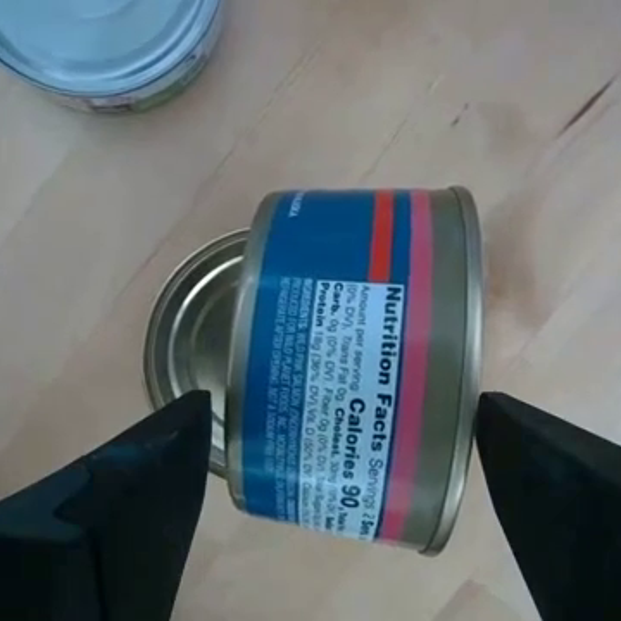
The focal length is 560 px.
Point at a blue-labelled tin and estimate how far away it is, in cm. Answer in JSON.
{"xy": [351, 395], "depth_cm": 9.7}
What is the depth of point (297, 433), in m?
0.100
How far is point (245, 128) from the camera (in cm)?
20.3
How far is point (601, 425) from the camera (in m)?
0.229
